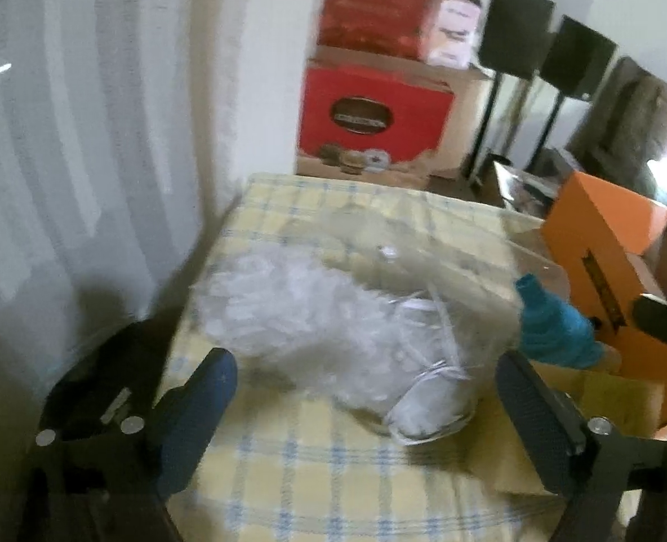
In terms of distance from the camera, does the table at <346, 480> exceed the spot at pixel <348, 66>? Answer in JSON.
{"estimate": false}
In terms of distance from the camera, does the spot at pixel <440, 205> exceed the white bag at <323, 333>? Answer in JSON.
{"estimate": true}
In terms of distance from the camera, does the spot at pixel <187, 518> exceed the spot at pixel <532, 291>? Answer in JSON.
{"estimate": false}
In terms of distance from the camera, does the spot at pixel <564, 377> exceed the spot at pixel <146, 426>? Answer in JSON.
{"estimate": true}
Could you check if the spot at pixel <360, 60> is closer to the camera than 30 centimeters? Answer in JSON.
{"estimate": false}
If I drew a straight line from the spot at pixel <360, 60> to the spot at pixel <187, 518>, how long would it be? (Unit: cm) Answer in JSON.
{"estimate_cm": 71.2}
